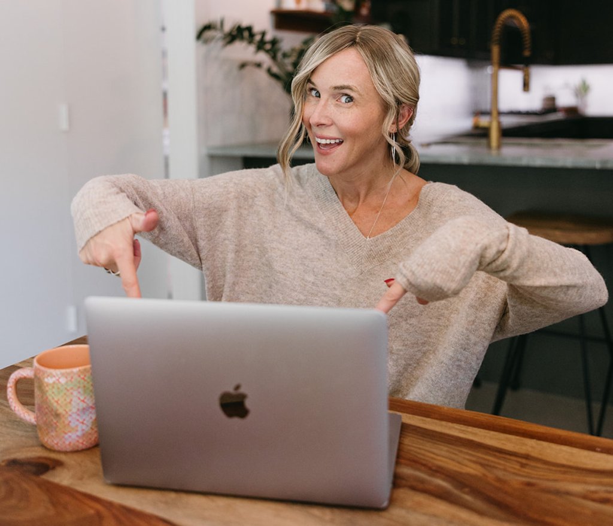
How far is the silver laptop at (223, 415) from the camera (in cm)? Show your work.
Edges: (94, 401), (400, 417)
Actual size: about 33.8 cm
Size in pixels = sqrt((400 - 94)^2 + (417 - 401)^2) = 306 px
Focal length: about 720 px
Distance = focal length * actual size / size in pixels = 720 * 33.8 / 306 = 79.5 cm
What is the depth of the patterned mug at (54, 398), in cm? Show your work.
Edges: (60, 346), (60, 451)
Actual size: about 13.6 cm
Size in pixels = 451 - 346 = 105 px
Distance = focal length * actual size / size in pixels = 720 * 13.6 / 105 = 93.3 cm
